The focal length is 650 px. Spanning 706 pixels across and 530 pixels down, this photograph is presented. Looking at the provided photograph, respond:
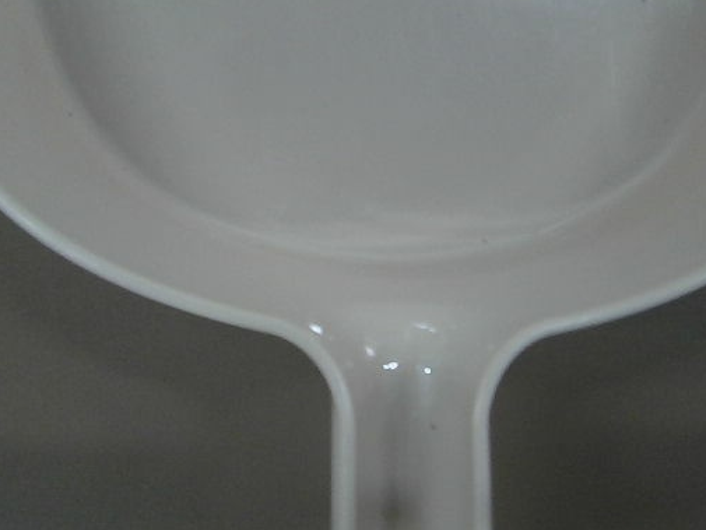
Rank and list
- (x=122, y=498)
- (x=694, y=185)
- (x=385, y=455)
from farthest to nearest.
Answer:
1. (x=122, y=498)
2. (x=694, y=185)
3. (x=385, y=455)

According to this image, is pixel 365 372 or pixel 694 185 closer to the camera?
pixel 365 372

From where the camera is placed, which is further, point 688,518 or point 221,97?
point 688,518

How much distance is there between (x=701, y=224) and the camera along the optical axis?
0.541 feet

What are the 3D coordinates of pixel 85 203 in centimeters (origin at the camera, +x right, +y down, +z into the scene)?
(-6.6, -1.5, 16.2)

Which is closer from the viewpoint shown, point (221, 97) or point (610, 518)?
point (221, 97)

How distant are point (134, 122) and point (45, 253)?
4.7 centimetres

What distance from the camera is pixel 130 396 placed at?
0.199m

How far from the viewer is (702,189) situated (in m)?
0.175

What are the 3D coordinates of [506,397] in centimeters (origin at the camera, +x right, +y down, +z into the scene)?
(4.9, 4.2, 20.4)

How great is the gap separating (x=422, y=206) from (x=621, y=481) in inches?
4.42

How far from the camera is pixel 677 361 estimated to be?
0.674 feet

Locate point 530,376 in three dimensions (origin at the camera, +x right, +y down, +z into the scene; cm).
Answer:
(5.6, 3.5, 20.4)

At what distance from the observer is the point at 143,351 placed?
0.197 metres

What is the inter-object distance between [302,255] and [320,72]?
0.054 metres

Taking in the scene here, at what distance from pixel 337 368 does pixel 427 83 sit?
0.092 meters

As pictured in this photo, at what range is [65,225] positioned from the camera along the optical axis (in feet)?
0.479

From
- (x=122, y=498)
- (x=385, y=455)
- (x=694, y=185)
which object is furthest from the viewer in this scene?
(x=122, y=498)

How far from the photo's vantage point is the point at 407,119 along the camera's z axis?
0.629 feet

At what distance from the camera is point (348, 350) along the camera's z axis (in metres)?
0.153

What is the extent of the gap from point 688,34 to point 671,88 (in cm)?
1.6

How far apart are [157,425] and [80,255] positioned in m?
0.080

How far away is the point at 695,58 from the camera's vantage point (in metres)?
0.193
